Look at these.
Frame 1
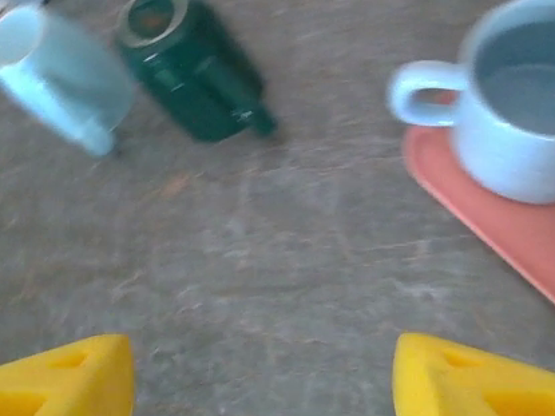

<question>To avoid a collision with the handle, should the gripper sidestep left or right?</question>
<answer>Left.</answer>
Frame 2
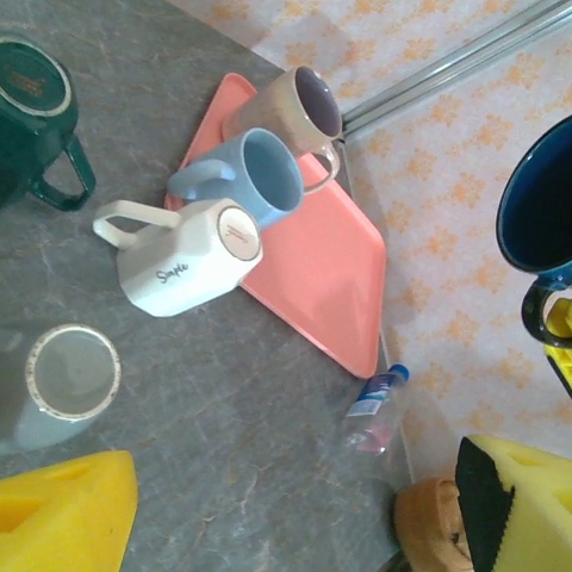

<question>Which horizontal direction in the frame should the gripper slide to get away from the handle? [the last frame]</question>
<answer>Right.</answer>
